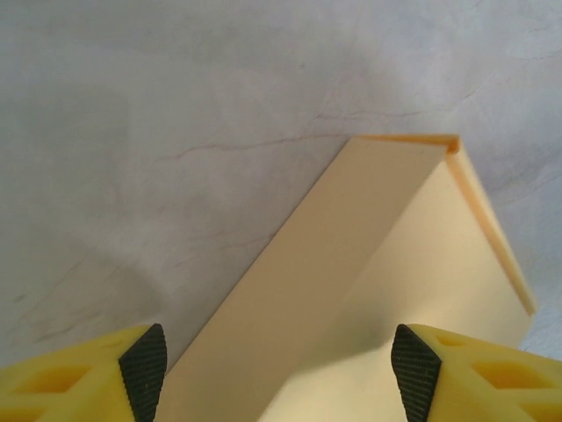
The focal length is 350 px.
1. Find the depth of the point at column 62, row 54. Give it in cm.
8.0 centimetres
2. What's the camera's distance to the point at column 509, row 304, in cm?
13.1 centimetres
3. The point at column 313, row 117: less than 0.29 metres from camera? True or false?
true
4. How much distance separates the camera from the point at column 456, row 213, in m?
0.102 metres
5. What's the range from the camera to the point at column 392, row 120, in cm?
13.6 centimetres
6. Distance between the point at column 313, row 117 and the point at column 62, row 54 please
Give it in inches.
2.9 inches
